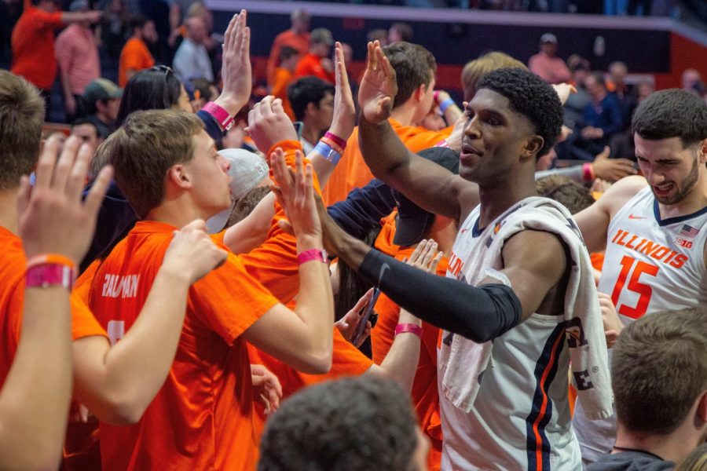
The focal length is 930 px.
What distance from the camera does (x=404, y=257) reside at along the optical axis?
11.5 ft

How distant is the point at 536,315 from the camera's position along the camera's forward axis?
2748 millimetres

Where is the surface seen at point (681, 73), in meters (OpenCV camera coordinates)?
(6.35, -3.14, 17.94)

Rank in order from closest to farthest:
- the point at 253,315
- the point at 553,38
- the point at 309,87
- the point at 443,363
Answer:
the point at 253,315 → the point at 443,363 → the point at 309,87 → the point at 553,38

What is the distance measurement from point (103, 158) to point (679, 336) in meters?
1.91

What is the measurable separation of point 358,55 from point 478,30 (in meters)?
2.38

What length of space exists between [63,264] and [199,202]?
895mm

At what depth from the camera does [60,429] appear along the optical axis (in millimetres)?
1712

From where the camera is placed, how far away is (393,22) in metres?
17.0

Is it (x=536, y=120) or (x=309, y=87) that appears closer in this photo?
(x=536, y=120)

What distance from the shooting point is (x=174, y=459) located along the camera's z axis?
2.41 m

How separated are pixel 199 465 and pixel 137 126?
36.9 inches

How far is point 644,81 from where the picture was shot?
16.4m

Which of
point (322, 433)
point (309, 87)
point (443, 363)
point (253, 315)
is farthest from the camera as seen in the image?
point (309, 87)

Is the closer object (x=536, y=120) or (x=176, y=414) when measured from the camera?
(x=176, y=414)

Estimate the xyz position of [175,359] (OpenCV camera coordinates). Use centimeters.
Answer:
(-47, 32, 242)

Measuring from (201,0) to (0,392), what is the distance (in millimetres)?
13050

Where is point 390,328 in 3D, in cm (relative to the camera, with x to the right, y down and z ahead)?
(14, 36, 356)

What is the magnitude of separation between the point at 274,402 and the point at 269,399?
3 centimetres

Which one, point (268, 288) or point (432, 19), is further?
point (432, 19)

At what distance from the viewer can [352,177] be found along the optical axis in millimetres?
5273

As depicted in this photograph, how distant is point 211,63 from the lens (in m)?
13.0

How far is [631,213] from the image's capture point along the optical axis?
13.3 ft
